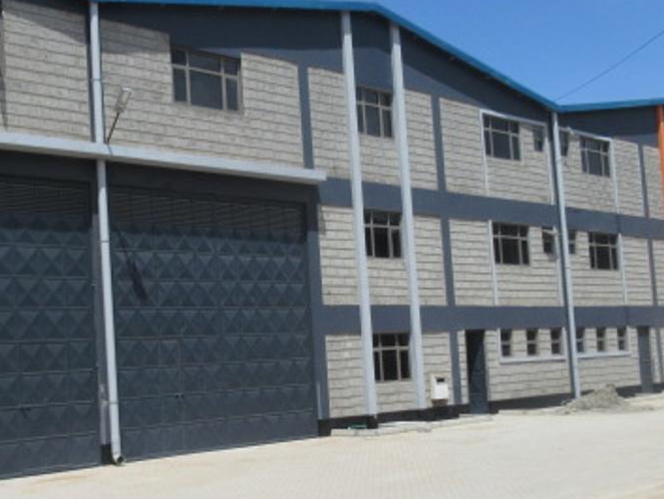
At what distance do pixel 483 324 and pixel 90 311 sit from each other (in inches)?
504

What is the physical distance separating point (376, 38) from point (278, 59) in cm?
374

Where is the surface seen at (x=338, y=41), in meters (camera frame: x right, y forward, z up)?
(0.17, 24.58, 5.64)

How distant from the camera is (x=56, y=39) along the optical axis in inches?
743

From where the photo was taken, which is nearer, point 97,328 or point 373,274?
point 97,328

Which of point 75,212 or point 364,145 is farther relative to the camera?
point 364,145

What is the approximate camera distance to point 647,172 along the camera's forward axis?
3523 centimetres

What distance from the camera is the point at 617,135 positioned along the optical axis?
34.3 metres

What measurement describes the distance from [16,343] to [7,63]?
563 cm

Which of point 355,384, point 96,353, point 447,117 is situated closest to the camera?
point 96,353

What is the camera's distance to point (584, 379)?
99.2 ft

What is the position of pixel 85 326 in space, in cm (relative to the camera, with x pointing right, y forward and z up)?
(-516, 1840, -162)

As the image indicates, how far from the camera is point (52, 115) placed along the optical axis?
728 inches

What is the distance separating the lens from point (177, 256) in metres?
20.2

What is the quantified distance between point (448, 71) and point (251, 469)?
1545cm

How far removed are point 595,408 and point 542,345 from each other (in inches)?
119

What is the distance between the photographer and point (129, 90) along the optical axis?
1854cm

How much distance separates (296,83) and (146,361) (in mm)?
8505

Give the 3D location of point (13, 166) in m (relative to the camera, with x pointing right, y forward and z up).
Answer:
(-6.38, 17.76, 1.66)

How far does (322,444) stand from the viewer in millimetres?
20832

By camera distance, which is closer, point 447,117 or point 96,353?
point 96,353

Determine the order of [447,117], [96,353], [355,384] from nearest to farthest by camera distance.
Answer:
[96,353] < [355,384] < [447,117]

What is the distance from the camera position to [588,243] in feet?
105
